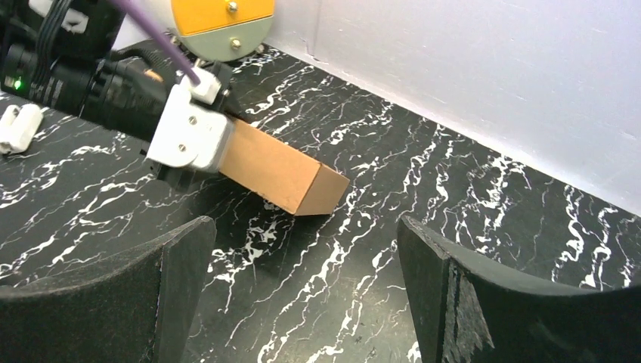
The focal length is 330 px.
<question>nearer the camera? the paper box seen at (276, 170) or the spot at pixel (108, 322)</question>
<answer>the spot at pixel (108, 322)</answer>
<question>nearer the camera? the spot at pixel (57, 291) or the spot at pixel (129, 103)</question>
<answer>the spot at pixel (57, 291)</answer>
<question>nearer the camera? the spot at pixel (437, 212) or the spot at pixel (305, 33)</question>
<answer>the spot at pixel (437, 212)</answer>
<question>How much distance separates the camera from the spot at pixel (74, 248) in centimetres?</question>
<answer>44 centimetres</answer>
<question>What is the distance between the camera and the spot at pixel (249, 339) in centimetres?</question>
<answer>39 centimetres</answer>
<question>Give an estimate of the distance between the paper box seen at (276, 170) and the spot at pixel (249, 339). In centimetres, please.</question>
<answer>21 centimetres</answer>
